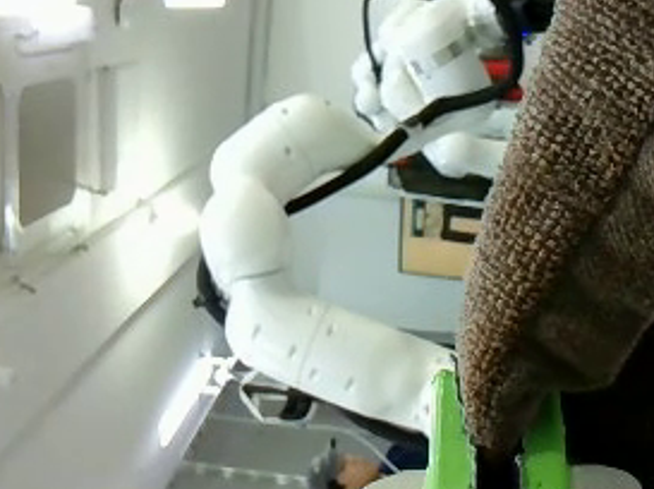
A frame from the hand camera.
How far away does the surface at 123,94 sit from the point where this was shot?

391.7 centimeters.

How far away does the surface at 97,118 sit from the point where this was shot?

365.8 centimeters.

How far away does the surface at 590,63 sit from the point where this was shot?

10.2 centimeters.

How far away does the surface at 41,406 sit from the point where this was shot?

332.0 centimeters.

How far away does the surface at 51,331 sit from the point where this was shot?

338.7 centimeters.

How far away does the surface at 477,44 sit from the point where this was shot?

113.2 centimeters.

